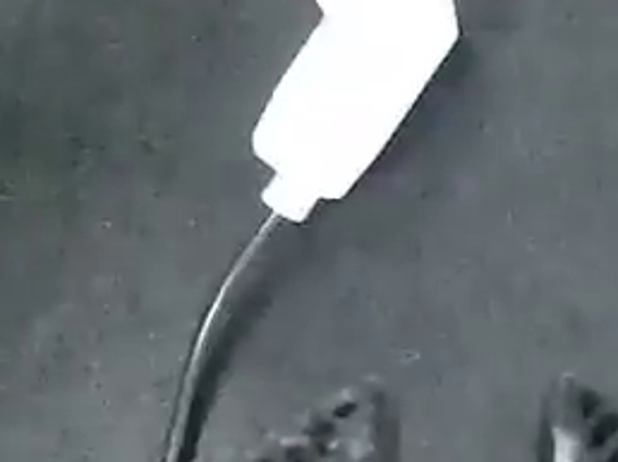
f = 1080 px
**Question:** Camera distance of the white angled plug at (348, 73)?
**Answer:** 8.5 inches.

**Question:** Find the real distance, not the image one, between the spot at pixel (252, 293) and the white angled plug at (348, 73).
**Answer:** 2.3 inches.

**Question:** the depth at the spot at pixel (269, 262)?
**Answer:** 9.7 inches.

**Question:** distance camera the spot at pixel (211, 353)
**Answer:** 9.8 inches.

**Question:** At what distance from the camera does the spot at pixel (65, 171) appear?
**Answer:** 9.8 inches.

**Question:** Straight-line distance, the spot at pixel (221, 333) to the spot at pixel (408, 39)?
**Answer:** 3.1 inches.

**Question:** How long would a straight line from the spot at pixel (211, 353) to the spot at pixel (65, 171) be?
**Answer:** 2.0 inches.

**Question:** How far does the spot at pixel (252, 293) lie from the point of view of this shot?
**Answer:** 9.7 inches.

